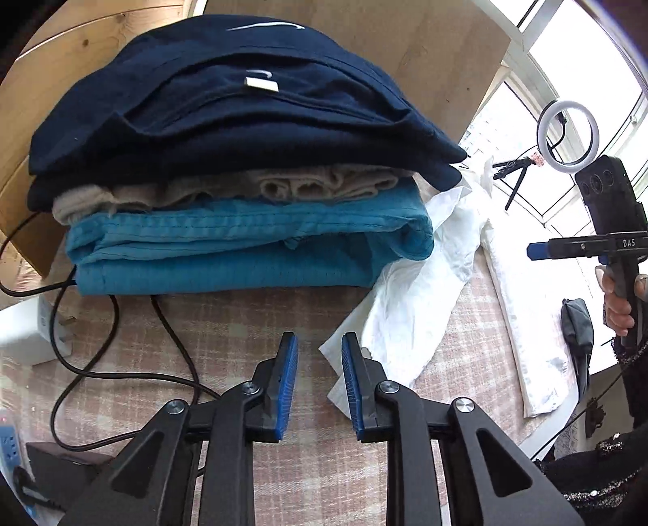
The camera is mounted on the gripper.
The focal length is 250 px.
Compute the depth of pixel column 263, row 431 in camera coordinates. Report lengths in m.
0.063 metres.

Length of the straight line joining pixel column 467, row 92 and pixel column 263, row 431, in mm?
587 millimetres.

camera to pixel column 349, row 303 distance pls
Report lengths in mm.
243 millimetres.

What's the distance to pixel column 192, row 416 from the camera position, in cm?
6.4 centimetres.

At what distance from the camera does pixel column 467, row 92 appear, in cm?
33.7 centimetres.

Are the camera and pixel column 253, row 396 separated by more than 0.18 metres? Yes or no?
No.

